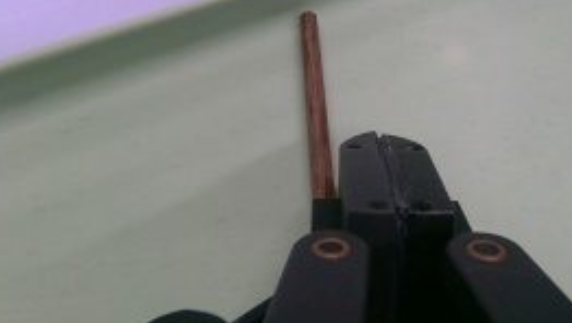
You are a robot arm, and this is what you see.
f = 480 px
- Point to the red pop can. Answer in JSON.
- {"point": null}
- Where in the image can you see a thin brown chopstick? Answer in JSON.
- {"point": [313, 103]}
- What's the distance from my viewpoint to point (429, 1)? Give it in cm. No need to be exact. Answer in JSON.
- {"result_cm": 14}
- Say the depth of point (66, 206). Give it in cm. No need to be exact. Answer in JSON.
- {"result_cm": 10}
